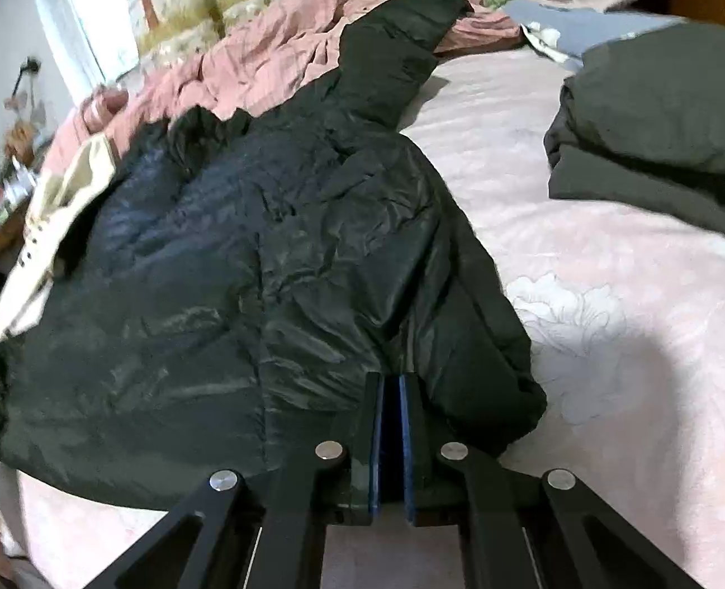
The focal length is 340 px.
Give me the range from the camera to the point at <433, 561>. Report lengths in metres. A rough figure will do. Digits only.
0.09
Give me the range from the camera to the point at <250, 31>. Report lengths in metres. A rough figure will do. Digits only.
0.60
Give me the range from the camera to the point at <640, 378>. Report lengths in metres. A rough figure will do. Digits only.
0.09
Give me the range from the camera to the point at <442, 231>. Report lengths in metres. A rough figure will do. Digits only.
0.15
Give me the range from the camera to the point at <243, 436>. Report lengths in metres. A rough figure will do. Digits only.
0.11
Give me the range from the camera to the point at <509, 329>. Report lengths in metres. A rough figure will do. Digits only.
0.12
